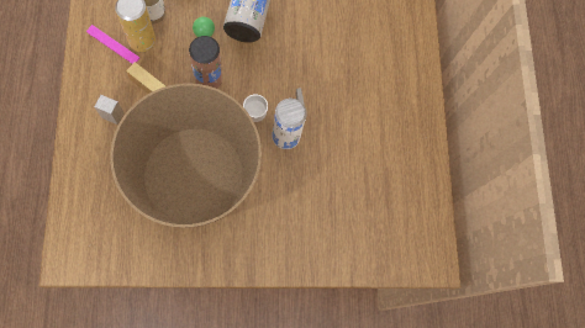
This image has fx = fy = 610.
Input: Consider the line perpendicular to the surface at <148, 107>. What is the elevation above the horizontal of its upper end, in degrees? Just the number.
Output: 10
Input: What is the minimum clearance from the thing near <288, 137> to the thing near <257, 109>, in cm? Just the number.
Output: 2.7
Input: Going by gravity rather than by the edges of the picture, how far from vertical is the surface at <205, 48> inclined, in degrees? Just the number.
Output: 90
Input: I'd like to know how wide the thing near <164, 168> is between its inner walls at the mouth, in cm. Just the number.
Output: 23.3
